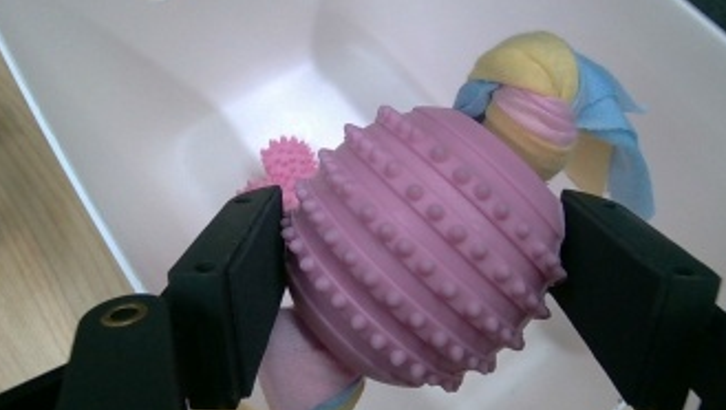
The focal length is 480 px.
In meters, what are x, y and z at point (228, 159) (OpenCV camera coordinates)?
(-0.078, -0.026, 0.282)

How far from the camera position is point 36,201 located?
275 mm

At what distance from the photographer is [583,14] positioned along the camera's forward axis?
0.607ft

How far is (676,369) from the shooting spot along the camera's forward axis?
73 millimetres

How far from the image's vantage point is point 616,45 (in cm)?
18.0

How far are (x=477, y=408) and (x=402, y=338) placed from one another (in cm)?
17.0

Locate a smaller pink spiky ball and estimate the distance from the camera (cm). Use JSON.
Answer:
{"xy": [285, 159], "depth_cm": 25.0}

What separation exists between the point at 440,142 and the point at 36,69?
0.459 ft

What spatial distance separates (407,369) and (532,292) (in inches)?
1.04

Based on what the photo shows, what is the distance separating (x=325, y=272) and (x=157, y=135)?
0.698ft

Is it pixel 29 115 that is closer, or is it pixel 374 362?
pixel 374 362

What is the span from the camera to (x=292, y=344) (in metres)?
0.093

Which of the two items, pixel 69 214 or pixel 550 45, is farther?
pixel 69 214

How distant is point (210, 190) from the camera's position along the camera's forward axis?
0.273 meters

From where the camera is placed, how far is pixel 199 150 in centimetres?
28.1

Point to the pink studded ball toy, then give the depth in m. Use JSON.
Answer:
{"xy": [426, 245], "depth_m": 0.081}

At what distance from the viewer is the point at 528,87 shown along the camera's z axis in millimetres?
91

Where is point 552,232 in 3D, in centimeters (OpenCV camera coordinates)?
(3.5, 0.5, 8.7)

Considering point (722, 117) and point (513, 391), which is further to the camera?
point (513, 391)
